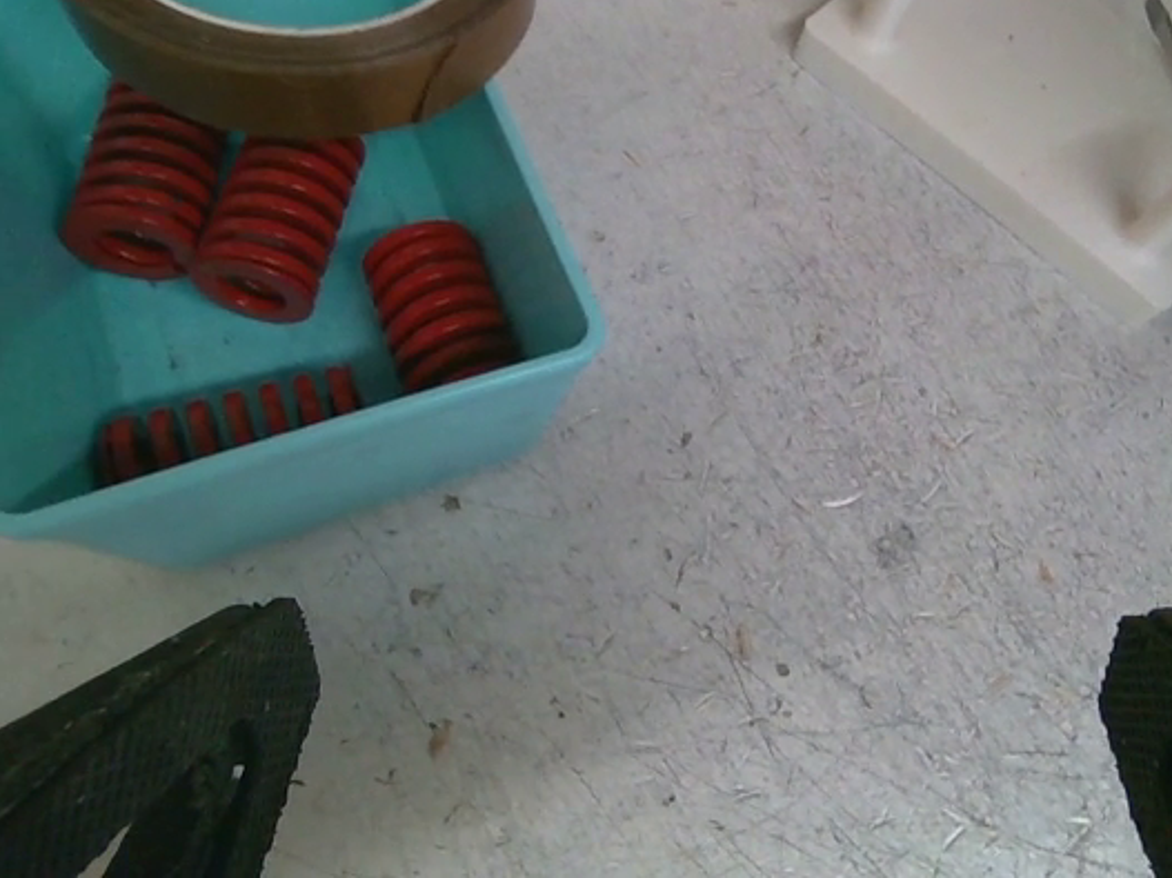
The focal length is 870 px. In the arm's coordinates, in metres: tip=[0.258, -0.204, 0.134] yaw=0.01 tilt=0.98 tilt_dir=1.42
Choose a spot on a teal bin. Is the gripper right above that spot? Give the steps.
Teal bin: at (321, 490)
Where the gripper would land: (598, 754)
Offset right in the image ≈ -0.065 m
Offset up in the image ≈ 0.047 m
Image right, in the arm's axes = (cos(yaw), sin(yaw)) = (cos(0.01), sin(0.01)) = (1.000, 0.010)
Image up, in the arm's axes = (-sin(yaw), cos(yaw)) = (-0.010, 1.000)
Move = offset right * image right + offset up * image up = -0.065 * (1.000, 0.010) + 0.047 * (-0.010, 1.000) = (-0.065, 0.046) m
Target = tip + move = (0.258, -0.204) + (-0.065, 0.046) = (0.193, -0.158) m
Length of the move = sqrt((-0.065)^2 + 0.046^2) = 0.080 m
Lined up (within 0.02 m)? 0.080 >= 0.02, so no
